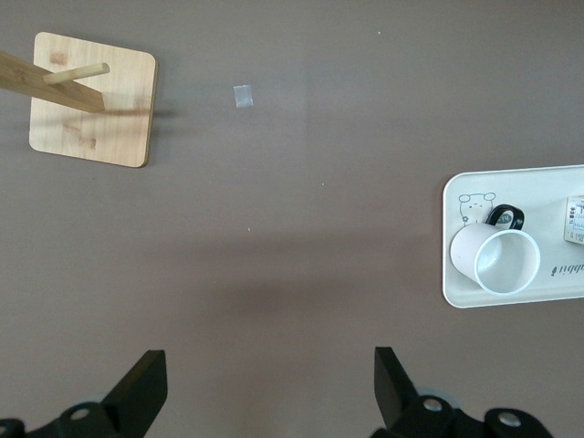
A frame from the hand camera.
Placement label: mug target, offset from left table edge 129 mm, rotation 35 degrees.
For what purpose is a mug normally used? Drinking beverages
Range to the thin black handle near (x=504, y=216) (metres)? From the viewpoint of this photo, the thin black handle near (x=504, y=216) is 0.554 m away.
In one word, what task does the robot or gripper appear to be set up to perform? Tidying
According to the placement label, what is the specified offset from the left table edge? 129 mm
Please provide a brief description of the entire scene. A grey-brown surface is viewed from above, with a wooden stand with a square base at the upper left and a white tray holding a mug at the right. A small pale piece of material lies near the top, and two black gripper parts are visible along the bottom edge.
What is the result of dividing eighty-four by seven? Twelve
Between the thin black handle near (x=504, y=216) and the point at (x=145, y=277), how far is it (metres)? A string stretched from the point at (x=145, y=277) to the thin black handle near (x=504, y=216) would measure 0.567 m.
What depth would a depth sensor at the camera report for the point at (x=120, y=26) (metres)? The point at (x=120, y=26) has a depth from the camera of 0.483 m.
